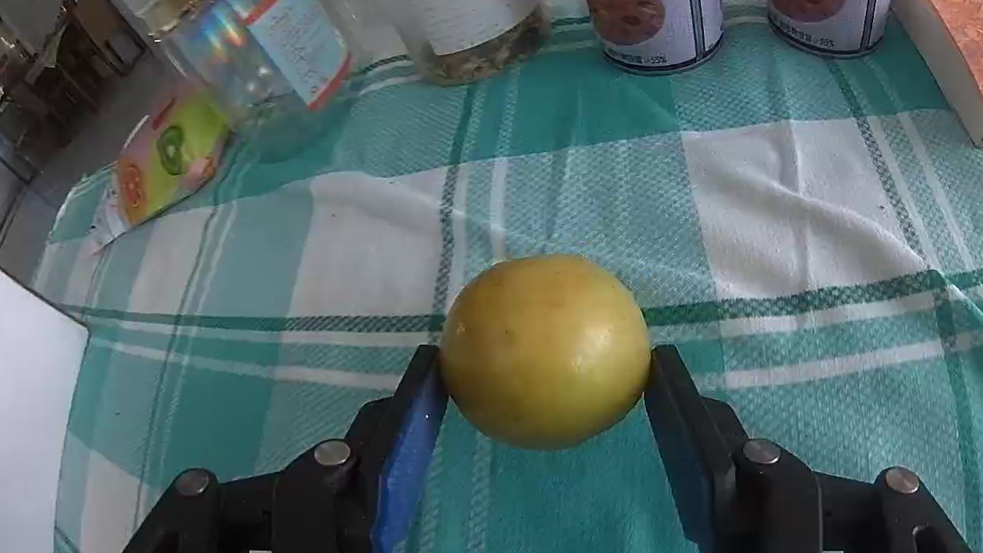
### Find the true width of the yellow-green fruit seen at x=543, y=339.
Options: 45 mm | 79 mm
45 mm

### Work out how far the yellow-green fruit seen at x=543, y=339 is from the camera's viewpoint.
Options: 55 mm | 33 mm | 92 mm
92 mm

